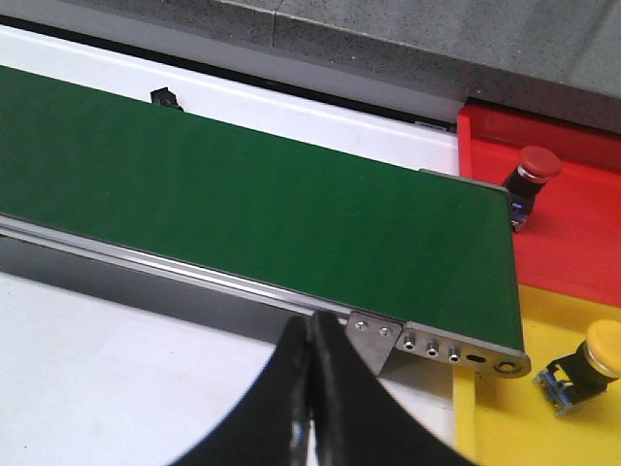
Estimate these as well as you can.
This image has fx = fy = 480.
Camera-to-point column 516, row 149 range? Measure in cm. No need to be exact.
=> 55
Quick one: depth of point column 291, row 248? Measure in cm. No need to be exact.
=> 32
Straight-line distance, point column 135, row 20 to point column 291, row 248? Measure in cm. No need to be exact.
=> 39
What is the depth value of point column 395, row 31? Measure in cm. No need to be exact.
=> 51
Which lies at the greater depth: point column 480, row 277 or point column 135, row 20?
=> point column 135, row 20
